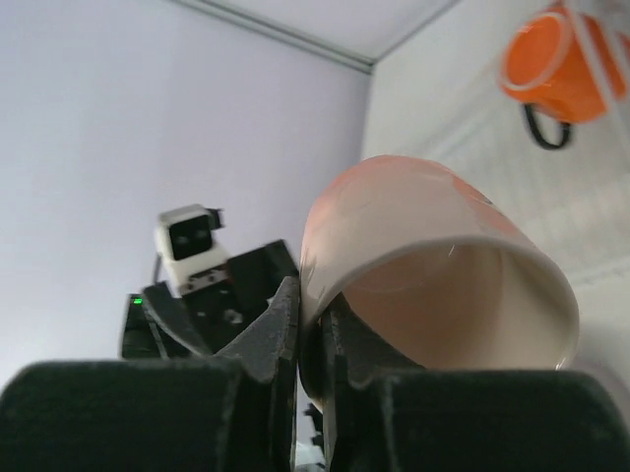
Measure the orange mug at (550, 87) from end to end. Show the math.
True size ≈ 12.0 cm
Opposite edges: (525, 25), (570, 137)
Apparent size = √((570 - 525)² + (137 - 25)²) = 121 px
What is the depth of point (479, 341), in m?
0.149
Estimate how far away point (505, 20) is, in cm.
56.9
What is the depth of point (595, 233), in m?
0.403
